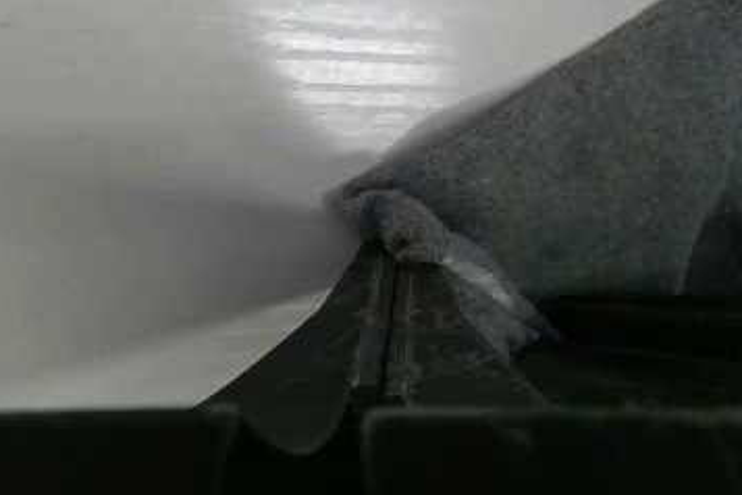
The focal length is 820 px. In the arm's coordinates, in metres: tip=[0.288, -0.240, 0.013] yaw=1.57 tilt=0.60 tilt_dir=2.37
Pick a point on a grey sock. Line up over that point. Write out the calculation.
Grey sock: pixel (682, 157)
Spot straight below the gripper: (396, 258)
Error right in the image ≈ 0.061 m
Error up in the image ≈ 0.009 m
Image right, in the arm's axes = (cos(yaw), sin(yaw)) = (cos(1.57), sin(1.57)) = (0.001, 1.000)
Image up, in the arm's axes = (-sin(yaw), cos(yaw)) = (-1.000, 0.001)
Move = error right * image right + error up * image up = 0.061 * (0.001, 1.000) + 0.009 * (-1.000, 0.001) = (-0.009, 0.061) m
Target = tip + move = (0.288, -0.240) + (-0.009, 0.061) = (0.279, -0.179) m
Distance to move = sqrt((-0.009)^2 + 0.061^2) = 0.062 m
Lined up before moving (within 0.02 m)? 0.062 >= 0.02, so no
